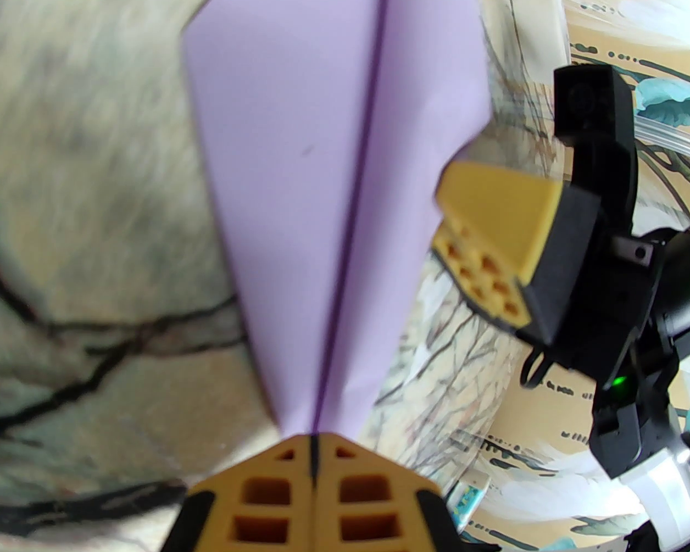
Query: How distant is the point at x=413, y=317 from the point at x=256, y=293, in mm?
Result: 87 millimeters
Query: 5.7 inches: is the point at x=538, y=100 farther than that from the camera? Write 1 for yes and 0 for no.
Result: 1
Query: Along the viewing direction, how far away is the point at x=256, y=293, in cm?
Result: 7.9 centimeters
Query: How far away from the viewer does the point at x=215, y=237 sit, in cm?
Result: 6.8 centimeters
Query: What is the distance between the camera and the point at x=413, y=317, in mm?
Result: 150 millimeters
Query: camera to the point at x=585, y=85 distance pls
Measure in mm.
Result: 130 millimeters
